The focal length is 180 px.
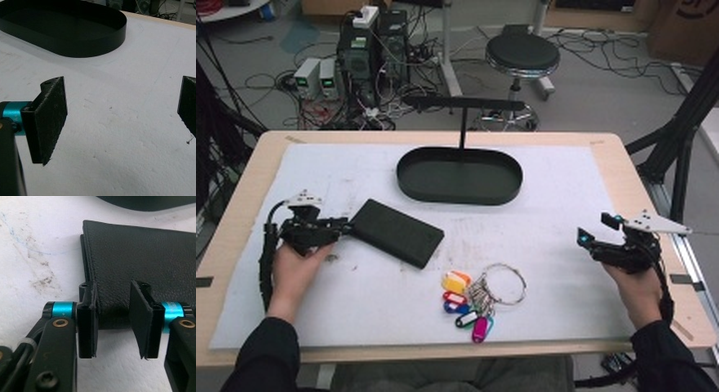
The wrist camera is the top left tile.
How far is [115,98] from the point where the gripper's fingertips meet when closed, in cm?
10.4

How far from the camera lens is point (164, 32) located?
1.102 feet

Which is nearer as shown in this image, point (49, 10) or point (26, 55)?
point (26, 55)

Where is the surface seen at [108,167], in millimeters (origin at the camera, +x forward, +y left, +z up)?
(156, -9, -61)

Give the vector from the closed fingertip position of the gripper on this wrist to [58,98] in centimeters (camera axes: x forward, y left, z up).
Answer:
(-1.3, 3.7, 0.6)

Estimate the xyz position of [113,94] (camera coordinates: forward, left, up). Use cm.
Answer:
(22.1, -1.9, 0.5)

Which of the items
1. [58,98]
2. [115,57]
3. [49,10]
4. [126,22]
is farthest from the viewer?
[49,10]

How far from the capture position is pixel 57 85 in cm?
9.9

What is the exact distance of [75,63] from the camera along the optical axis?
0.273 m

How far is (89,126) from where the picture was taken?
7.37 inches

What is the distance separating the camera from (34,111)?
0.072 metres

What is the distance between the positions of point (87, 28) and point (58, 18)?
85 millimetres

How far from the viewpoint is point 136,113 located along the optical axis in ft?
0.649

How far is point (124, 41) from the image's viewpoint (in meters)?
0.316

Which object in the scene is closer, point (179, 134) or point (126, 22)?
point (179, 134)

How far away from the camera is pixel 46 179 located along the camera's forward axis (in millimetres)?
151

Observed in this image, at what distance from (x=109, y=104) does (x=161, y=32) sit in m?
0.218

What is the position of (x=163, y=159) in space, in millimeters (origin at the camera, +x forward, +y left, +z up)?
(157, -60, -56)

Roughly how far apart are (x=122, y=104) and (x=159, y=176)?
8.8 cm

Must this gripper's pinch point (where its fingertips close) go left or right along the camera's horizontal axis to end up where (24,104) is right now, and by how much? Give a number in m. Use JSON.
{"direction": "left", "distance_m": 0.051}

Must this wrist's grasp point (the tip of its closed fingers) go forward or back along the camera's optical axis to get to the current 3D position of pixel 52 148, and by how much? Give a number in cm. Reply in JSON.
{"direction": "back", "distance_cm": 2.3}

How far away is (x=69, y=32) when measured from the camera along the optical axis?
13.72 inches

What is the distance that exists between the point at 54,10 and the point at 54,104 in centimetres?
41.1

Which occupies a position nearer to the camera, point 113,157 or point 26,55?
point 113,157

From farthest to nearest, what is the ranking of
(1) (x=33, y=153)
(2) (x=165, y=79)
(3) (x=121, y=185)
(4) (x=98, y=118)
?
(2) (x=165, y=79) > (4) (x=98, y=118) > (3) (x=121, y=185) > (1) (x=33, y=153)

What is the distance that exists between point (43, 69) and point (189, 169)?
220mm

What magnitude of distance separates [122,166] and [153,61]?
17.5cm
